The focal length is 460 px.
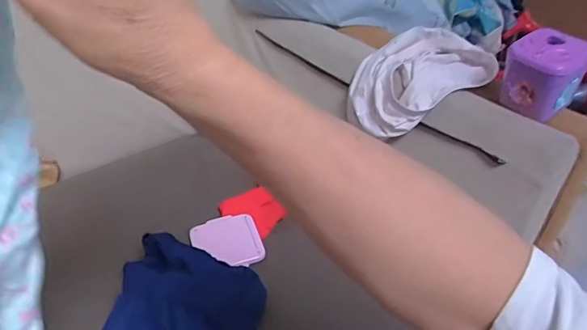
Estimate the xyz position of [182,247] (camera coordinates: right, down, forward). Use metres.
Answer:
(-0.162, 0.121, 0.674)

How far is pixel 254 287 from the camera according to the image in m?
0.625

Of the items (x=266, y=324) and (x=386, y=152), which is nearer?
(x=386, y=152)

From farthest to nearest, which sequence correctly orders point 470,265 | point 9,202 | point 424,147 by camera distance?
point 424,147, point 9,202, point 470,265

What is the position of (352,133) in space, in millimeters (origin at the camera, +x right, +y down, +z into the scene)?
(30, -16, 233)

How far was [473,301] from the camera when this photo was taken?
0.767 ft

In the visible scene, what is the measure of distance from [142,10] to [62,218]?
2.863 ft

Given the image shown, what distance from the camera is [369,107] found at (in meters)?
0.719

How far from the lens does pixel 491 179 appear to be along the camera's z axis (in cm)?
63.8

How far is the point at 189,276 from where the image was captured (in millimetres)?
630

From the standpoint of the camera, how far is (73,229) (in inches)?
36.91

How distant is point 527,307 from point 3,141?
0.298 meters

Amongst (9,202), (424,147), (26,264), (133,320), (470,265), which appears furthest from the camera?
(424,147)

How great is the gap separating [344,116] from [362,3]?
0.224 meters

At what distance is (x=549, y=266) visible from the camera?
0.235 m

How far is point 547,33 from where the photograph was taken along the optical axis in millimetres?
615

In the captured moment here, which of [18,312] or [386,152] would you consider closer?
[386,152]

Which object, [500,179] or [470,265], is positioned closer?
[470,265]

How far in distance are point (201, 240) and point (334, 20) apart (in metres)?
0.465

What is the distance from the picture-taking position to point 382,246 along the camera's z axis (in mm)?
235

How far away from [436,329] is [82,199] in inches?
33.80

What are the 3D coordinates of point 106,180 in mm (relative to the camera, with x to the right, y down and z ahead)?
(-381, 32, 943)

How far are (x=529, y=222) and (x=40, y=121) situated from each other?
2.884ft
